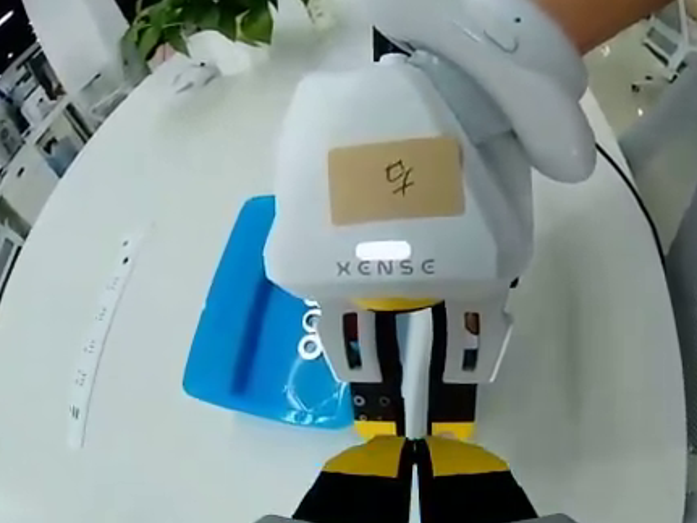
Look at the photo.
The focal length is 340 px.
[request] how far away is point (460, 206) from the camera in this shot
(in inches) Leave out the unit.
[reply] 2.4
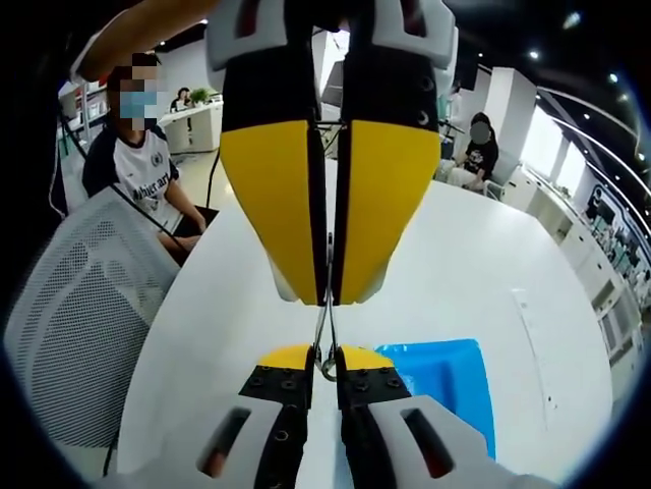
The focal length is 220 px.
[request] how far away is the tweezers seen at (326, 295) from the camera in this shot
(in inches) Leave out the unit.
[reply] 2.5
